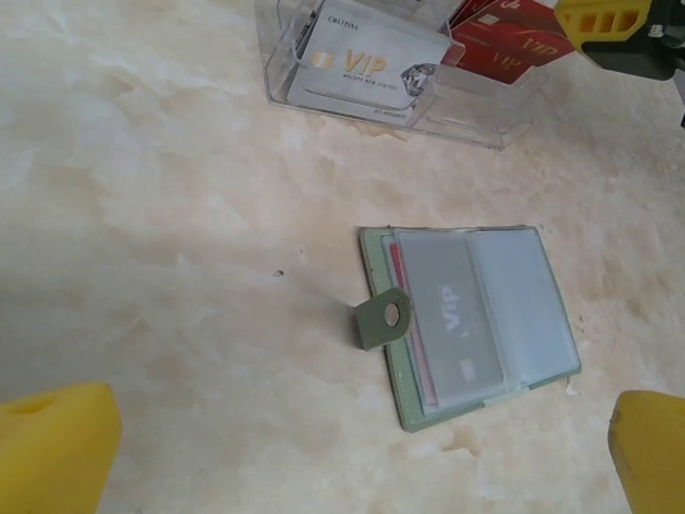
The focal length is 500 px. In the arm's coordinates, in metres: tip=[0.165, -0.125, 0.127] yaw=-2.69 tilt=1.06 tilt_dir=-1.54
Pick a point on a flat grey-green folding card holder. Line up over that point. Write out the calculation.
Flat grey-green folding card holder: pixel (471, 315)
Spot straight below the gripper: (176, 442)
Error right in the image ≈ 0.152 m
Error up in the image ≈ 0.073 m
Image right, in the arm's axes = (cos(yaw), sin(yaw)) = (cos(-2.69), sin(-2.69)) = (-0.900, -0.436)
Image up, in the arm's axes = (-sin(yaw), cos(yaw)) = (0.436, -0.900)
Move = error right · image right + error up · image up = 0.152 · (-0.900, -0.436) + 0.073 · (0.436, -0.900) = (-0.105, -0.132) m
Target = tip + move = (0.165, -0.125) + (-0.105, -0.132) = (0.060, -0.257) m
Distance to move = √((-0.105)² + (-0.132)²) = 0.169 m
Lined up before the move (within 0.02 m)? 0.169 ≥ 0.02, so no
